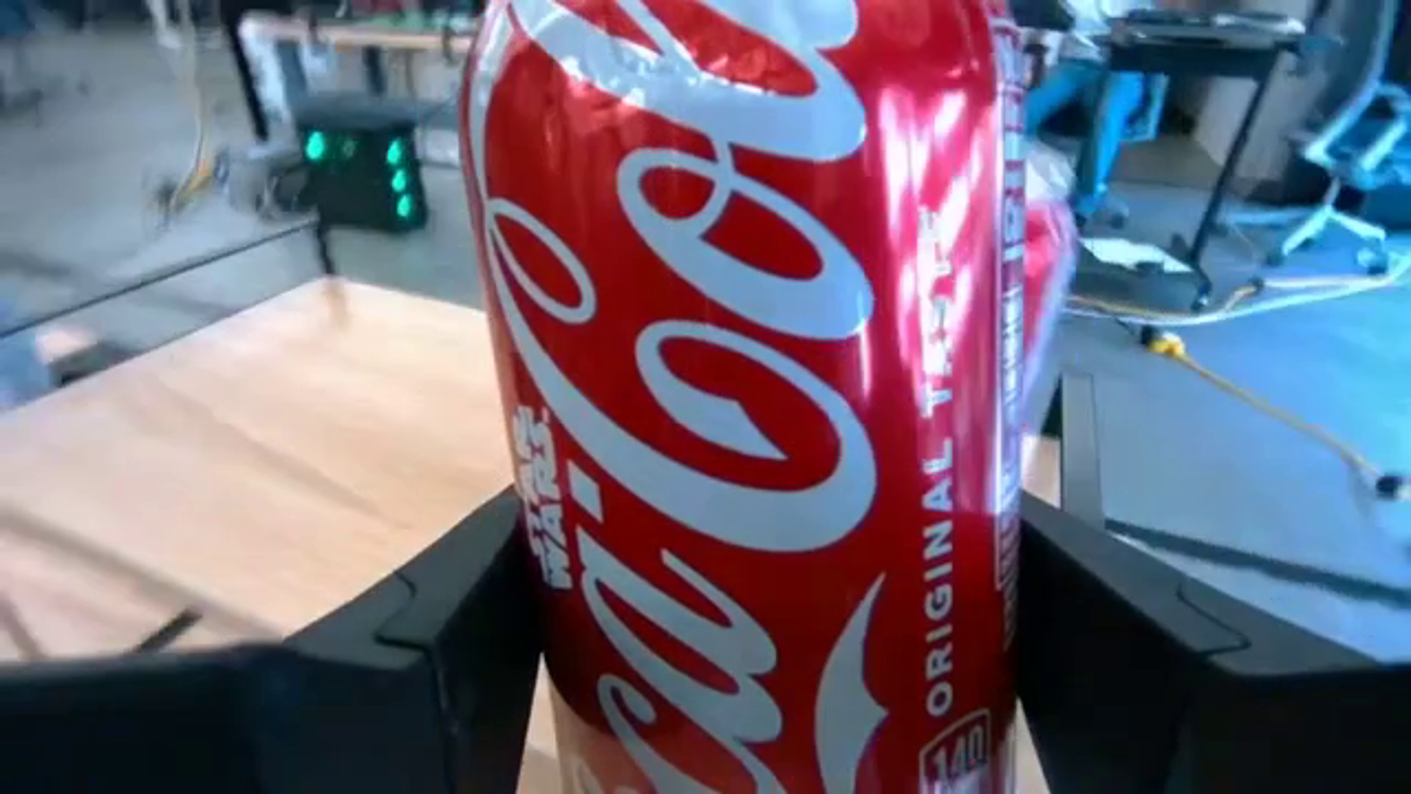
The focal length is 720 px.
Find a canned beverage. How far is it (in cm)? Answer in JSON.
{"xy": [746, 155], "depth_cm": 6.1}
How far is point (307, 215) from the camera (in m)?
3.285
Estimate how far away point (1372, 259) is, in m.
3.085
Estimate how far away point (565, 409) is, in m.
0.071
